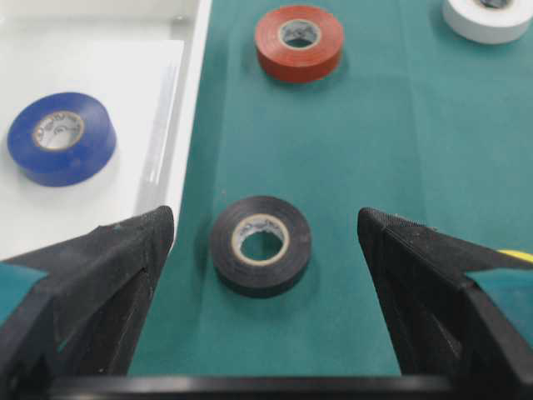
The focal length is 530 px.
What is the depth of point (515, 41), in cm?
45.6
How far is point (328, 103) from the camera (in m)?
0.427
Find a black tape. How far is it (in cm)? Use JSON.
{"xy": [260, 212], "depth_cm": 35.4}
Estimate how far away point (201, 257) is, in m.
0.359
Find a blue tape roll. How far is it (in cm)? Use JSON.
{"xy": [62, 139], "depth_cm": 40.7}
